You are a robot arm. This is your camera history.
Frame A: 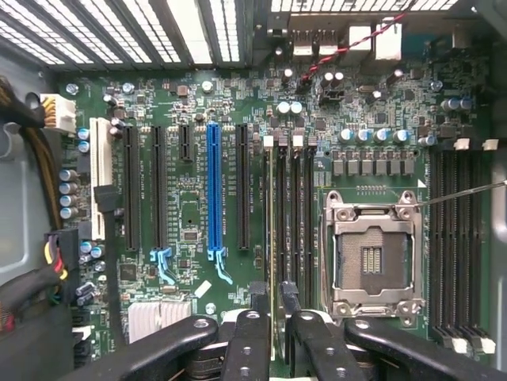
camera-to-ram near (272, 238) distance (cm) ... 23.1
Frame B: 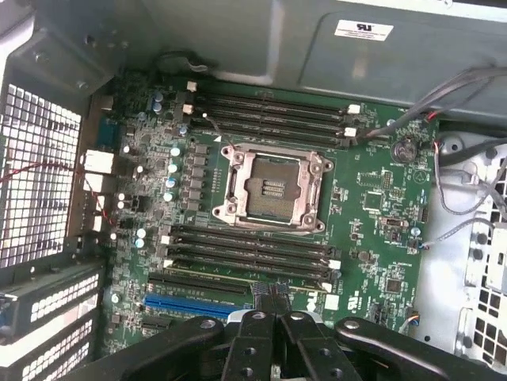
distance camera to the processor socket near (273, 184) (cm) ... 28.6
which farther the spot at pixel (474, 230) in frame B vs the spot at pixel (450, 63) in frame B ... spot at pixel (474, 230) in frame B
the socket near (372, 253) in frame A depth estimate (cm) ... 23.4
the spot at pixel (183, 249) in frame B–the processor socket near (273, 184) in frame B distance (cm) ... 10.2
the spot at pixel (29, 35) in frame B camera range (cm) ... 15.8
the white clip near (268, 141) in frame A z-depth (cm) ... 21.6
